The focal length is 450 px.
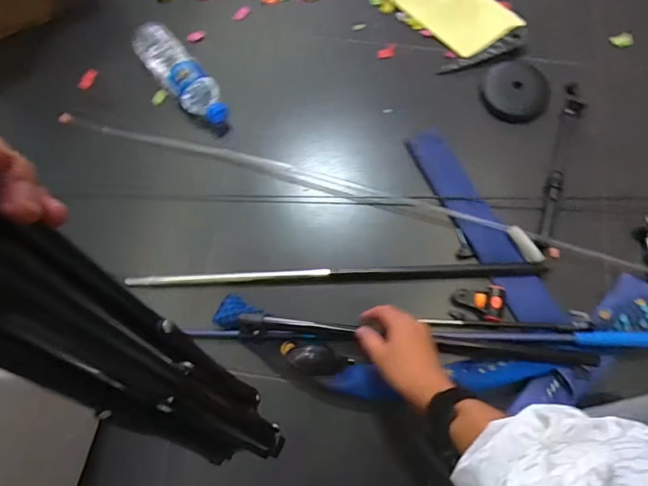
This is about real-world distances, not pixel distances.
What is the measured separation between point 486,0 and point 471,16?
0.039 meters

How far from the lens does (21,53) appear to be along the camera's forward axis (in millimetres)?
709

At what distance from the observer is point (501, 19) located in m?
0.769

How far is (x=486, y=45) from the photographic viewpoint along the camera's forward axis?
30.15 inches

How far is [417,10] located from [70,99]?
0.618m

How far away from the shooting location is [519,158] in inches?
28.74

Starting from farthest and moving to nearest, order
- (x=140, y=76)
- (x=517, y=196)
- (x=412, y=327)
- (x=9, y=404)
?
(x=140, y=76) > (x=517, y=196) > (x=412, y=327) > (x=9, y=404)

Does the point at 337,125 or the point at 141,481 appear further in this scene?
the point at 337,125

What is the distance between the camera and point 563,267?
0.722 metres

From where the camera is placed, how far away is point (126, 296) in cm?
22.5

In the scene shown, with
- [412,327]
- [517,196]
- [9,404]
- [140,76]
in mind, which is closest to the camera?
[9,404]

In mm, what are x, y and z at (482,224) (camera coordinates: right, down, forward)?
(236, -28, 669)

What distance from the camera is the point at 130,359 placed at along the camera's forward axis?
244mm

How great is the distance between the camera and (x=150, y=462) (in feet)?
1.967

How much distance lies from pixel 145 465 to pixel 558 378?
1.851ft

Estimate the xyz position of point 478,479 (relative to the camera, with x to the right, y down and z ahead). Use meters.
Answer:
(0.111, 0.171, 0.323)

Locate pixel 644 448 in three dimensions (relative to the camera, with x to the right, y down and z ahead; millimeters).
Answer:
(191, 123, 266)

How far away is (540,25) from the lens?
80.2 centimetres

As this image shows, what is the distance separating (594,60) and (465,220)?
408 millimetres

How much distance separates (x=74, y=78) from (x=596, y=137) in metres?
0.872

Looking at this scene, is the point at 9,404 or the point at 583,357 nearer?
the point at 9,404

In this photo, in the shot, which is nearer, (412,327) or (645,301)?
(412,327)

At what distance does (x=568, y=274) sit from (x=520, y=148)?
0.218m
